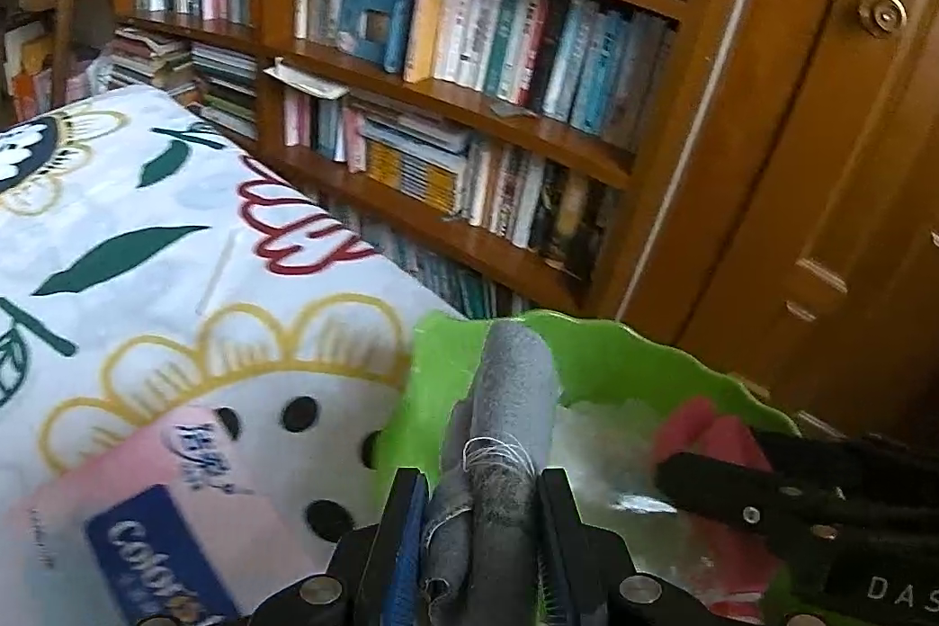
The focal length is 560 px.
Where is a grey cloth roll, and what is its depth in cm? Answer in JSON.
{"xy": [496, 499], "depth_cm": 11.1}
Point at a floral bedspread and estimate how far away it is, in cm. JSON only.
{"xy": [33, 265], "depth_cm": 24.8}
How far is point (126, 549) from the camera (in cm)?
12.6
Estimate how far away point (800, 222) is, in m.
0.805
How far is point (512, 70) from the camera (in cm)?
80.4
